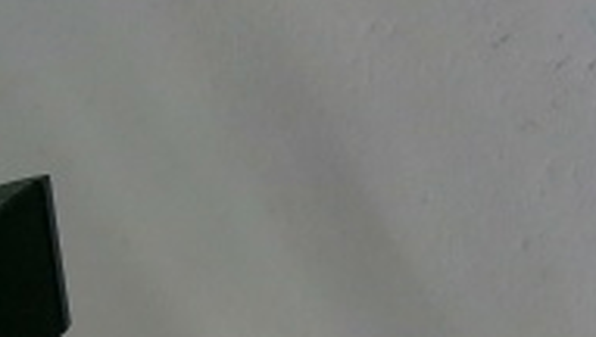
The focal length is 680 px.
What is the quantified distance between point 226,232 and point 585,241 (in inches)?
4.47

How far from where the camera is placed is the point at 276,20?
7.89 inches

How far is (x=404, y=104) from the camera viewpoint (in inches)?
8.09

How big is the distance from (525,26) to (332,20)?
0.059 metres

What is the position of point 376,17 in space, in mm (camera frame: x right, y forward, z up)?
(23, 201, 45)

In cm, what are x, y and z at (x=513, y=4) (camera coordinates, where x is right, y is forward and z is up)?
(6.5, 20.2, 4.9)

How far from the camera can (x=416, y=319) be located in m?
0.216

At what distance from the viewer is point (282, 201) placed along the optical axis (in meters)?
0.208

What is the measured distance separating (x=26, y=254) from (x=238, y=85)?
11.9 cm

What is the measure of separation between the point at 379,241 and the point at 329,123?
4.0 cm

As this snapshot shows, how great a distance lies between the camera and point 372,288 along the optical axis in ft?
0.701

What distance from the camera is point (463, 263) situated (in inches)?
8.41

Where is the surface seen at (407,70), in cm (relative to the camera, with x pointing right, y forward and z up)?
(3.3, 20.4, 3.0)

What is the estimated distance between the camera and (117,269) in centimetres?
20.9

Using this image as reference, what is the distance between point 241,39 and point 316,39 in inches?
0.87

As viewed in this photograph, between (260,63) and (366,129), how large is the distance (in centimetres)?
3.8

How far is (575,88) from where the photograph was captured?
207mm

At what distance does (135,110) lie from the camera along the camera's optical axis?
0.203m
